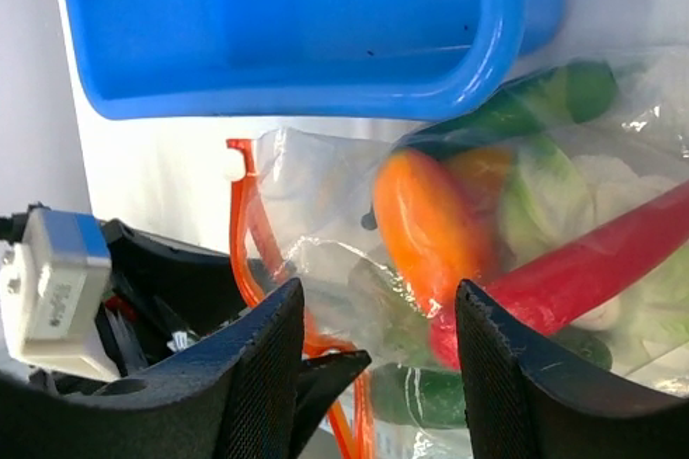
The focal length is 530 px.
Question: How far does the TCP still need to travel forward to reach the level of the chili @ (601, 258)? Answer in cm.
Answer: 3.7 cm

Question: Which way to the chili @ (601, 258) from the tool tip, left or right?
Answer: right

